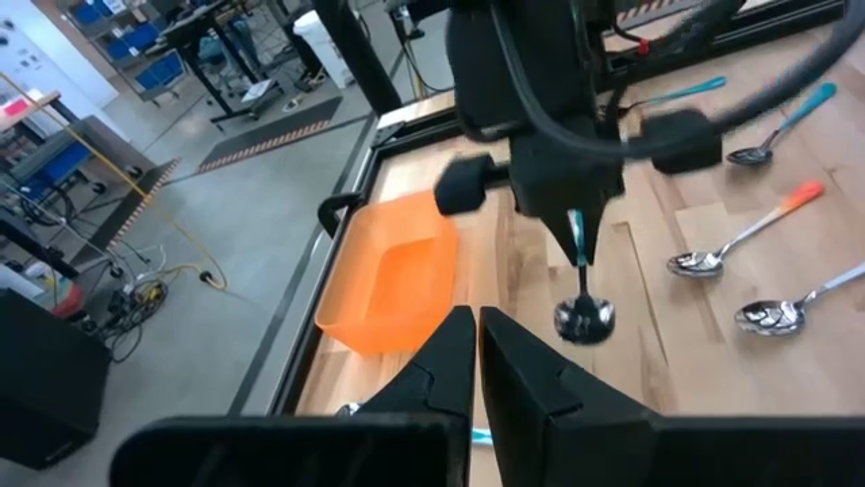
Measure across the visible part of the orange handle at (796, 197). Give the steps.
Actual size ≈ 3.8 cm
Edges: (783, 205), (821, 184)
Size in pixels = √((821 − 783)² + (205 − 184)²) = 43 px
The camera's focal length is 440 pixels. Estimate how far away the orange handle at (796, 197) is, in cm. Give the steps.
Depth = focal length × actual size ÷ size in pixels = 440 × 3.8 ÷ 43 = 38.9 cm
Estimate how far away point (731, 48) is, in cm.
58.2
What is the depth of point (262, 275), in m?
2.343
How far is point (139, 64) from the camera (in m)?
5.518
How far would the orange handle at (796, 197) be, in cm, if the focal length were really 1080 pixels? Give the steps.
Depth = focal length × actual size ÷ size in pixels = 1080 × 3.8 ÷ 43 = 95.4 cm
